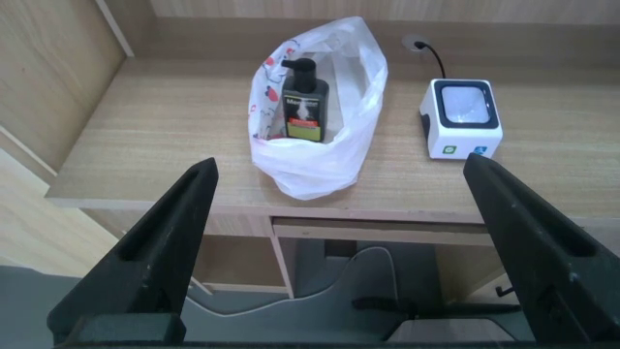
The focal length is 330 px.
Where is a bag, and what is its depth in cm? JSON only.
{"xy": [313, 169], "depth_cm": 40.4}
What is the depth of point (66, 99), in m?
0.520
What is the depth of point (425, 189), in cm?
46.1
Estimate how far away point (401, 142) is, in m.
0.511
